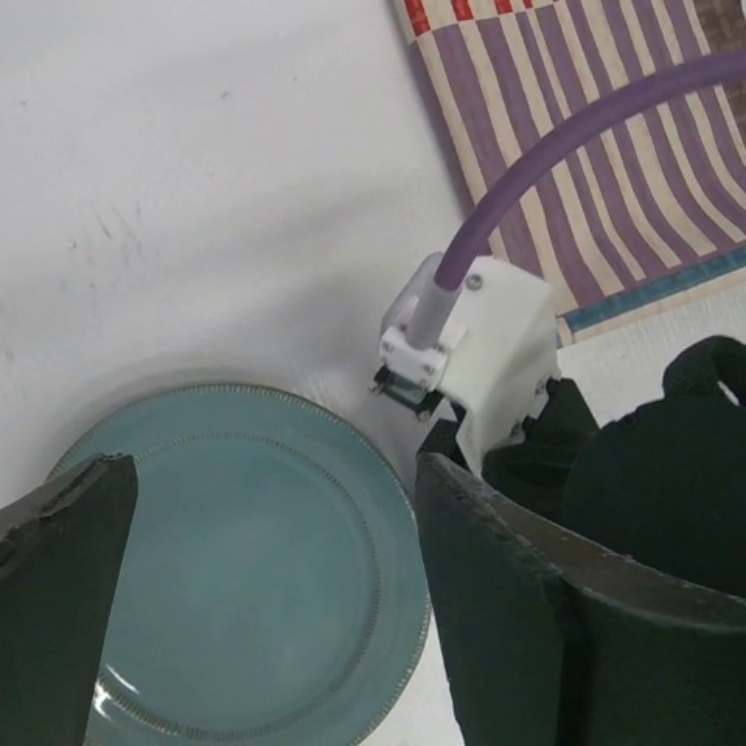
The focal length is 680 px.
Is the plate at column 261, row 575 at a distance of less than 30 cm from the tips of the gripper fingers?
A: Yes
B: No
=> A
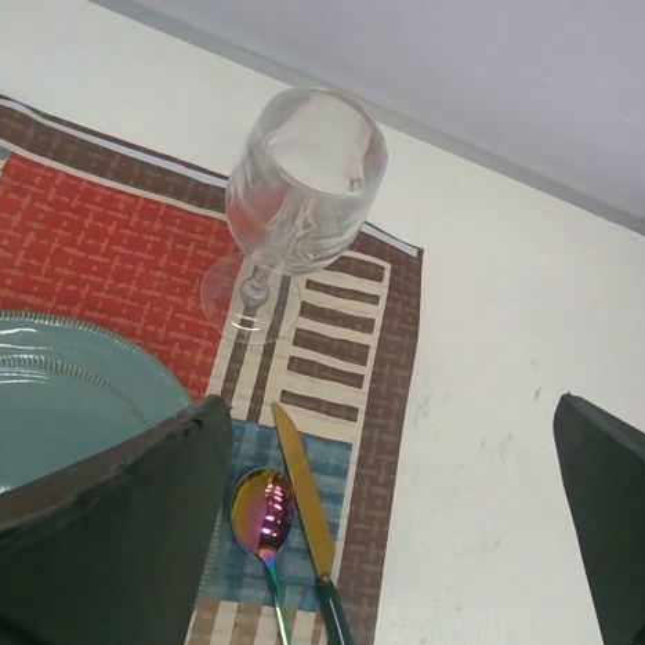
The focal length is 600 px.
Is the gold-bladed knife at column 305, row 491 at a distance of less than 40 cm from the tips of the gripper fingers?
A: No
B: Yes
=> B
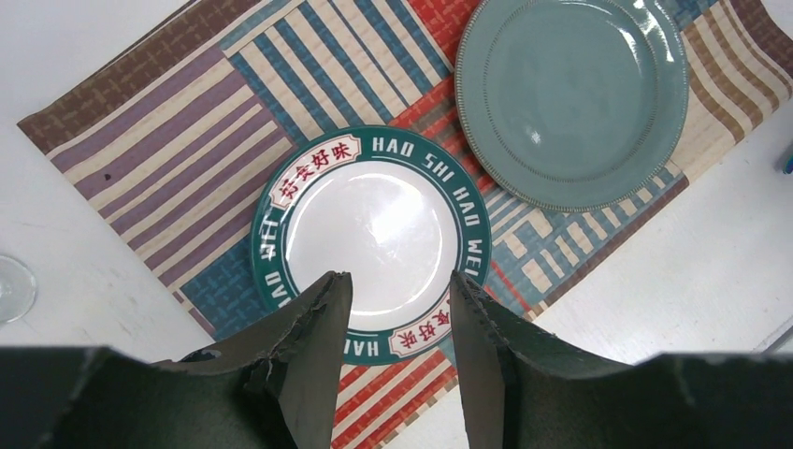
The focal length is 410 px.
Is the placemat at column 179, row 140 at a distance of less than 60 cm from the tips of the gripper fingers?
A: Yes
B: No
=> A
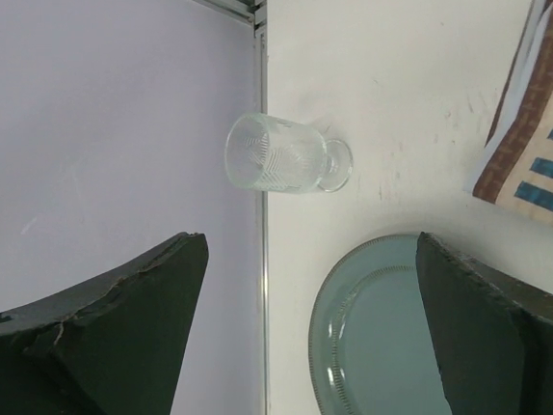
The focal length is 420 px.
Is the blue-grey plate at column 370, row 329 at a distance of less than 40 cm from the tips of the gripper fingers?
A: No
B: Yes
=> B
